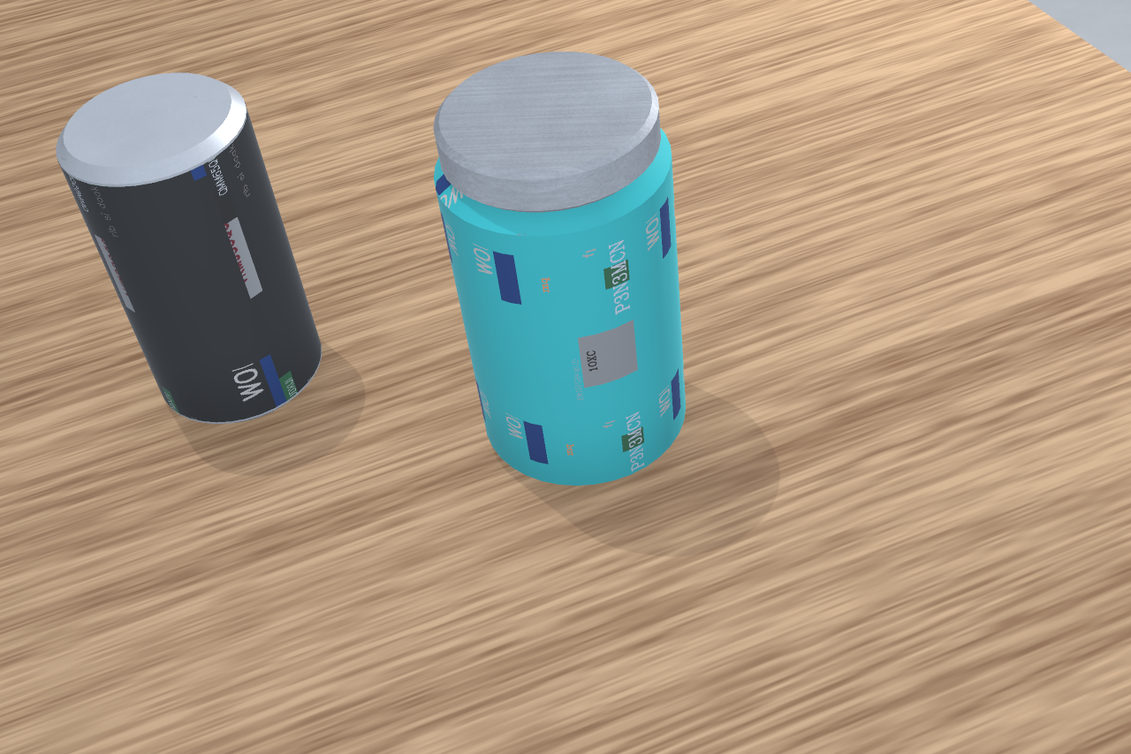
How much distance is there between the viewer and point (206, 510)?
1.591ft

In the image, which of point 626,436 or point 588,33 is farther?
point 588,33

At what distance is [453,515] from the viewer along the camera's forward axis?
1.546ft

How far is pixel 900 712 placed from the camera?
0.40 metres

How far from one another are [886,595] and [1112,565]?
0.07 metres

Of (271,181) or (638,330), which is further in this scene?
(271,181)

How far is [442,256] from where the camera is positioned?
0.58 meters

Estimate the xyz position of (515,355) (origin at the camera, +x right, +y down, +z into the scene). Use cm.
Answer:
(-1.6, -0.7, 42.9)

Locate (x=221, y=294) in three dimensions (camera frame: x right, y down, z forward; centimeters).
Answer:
(-12.3, -2.9, 47.0)

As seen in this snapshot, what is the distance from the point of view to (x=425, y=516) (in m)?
0.47

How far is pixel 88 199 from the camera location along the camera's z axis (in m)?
0.44

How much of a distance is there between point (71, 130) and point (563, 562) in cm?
22.5

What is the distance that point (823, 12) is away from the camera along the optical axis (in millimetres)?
695

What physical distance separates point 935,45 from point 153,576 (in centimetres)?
45.1

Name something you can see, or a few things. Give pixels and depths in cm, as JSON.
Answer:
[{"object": "can", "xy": [193, 244], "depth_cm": 45.3}]

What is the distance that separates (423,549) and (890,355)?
193 millimetres

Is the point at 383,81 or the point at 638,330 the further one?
the point at 383,81

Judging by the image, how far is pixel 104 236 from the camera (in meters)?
0.45
